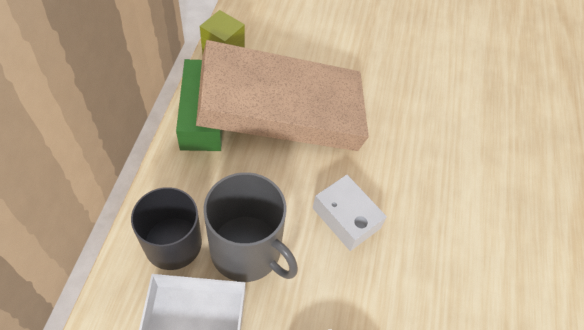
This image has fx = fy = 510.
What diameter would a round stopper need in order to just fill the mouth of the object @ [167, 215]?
72 mm.
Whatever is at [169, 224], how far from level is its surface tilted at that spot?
0 deg.
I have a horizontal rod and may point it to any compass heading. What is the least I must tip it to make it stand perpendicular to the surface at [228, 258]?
0 deg.
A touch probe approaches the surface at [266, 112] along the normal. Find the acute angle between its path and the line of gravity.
13 deg.
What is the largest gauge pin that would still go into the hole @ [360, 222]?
18 mm.
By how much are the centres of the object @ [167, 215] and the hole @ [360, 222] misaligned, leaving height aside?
240 mm.
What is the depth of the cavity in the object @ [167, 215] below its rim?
77 mm.
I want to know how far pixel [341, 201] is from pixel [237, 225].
140 mm.
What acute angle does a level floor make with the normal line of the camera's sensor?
58 deg.
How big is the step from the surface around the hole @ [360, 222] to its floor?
16 mm.
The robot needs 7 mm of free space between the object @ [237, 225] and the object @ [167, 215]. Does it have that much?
Yes.
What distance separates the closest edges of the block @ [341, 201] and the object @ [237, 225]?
62 mm.
